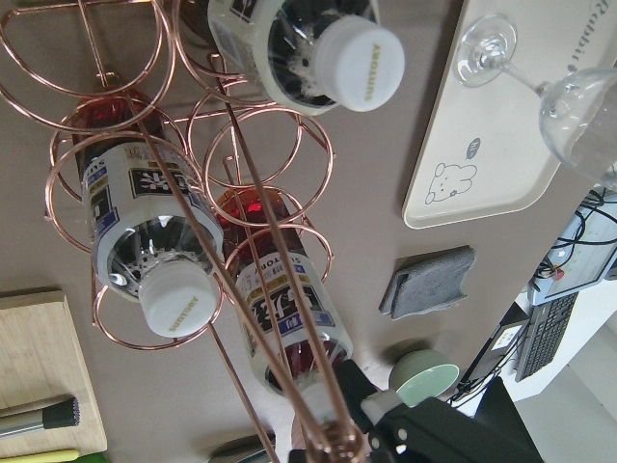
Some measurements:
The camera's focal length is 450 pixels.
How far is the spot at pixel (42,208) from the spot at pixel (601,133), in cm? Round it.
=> roughly 44cm
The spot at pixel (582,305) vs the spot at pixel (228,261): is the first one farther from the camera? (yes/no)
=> yes
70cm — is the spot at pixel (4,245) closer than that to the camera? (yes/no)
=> yes
